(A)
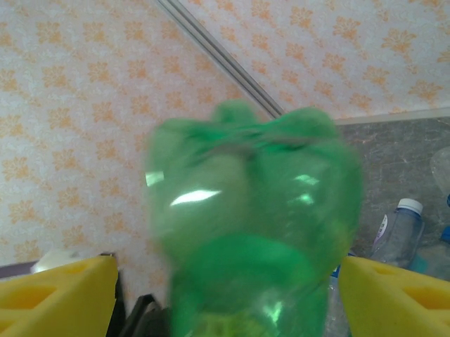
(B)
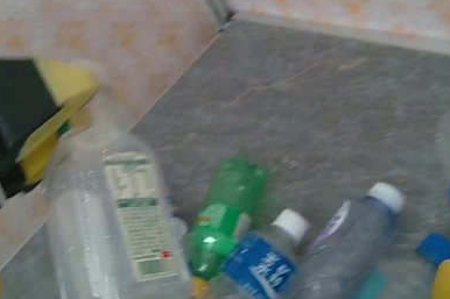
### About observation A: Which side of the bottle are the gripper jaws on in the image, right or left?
left

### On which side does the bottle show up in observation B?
left

